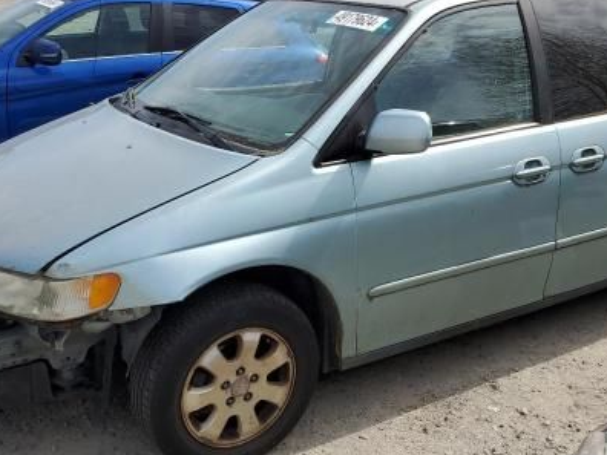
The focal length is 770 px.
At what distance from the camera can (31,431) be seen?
128 inches

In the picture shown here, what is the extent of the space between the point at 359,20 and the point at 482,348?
1.75 metres

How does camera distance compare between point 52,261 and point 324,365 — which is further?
point 324,365

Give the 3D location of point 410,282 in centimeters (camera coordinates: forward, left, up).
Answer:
(314, -43, -22)

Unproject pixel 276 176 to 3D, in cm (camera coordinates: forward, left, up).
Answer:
(282, 10, 19)

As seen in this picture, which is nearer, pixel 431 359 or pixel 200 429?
pixel 200 429

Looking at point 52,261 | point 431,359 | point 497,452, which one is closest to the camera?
point 52,261

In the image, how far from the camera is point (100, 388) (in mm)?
2913

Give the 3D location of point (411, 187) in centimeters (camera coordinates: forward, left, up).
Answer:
(304, -43, 16)

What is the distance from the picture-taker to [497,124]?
10.9 feet

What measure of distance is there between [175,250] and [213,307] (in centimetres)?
25

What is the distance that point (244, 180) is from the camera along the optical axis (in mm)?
2793

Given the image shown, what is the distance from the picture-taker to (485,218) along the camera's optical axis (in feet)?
10.7

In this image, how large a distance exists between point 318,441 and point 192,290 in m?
0.95

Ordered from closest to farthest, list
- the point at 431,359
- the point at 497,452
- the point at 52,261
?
the point at 52,261, the point at 497,452, the point at 431,359

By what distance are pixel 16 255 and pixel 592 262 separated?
8.60 feet

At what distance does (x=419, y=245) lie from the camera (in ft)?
10.2

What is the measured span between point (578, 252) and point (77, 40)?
426cm

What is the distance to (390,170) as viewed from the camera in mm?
3003

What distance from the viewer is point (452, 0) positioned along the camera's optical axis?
3304mm

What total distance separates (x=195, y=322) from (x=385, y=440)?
101 centimetres

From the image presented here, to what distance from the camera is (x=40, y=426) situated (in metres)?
3.28

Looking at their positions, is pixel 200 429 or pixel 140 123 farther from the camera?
pixel 140 123
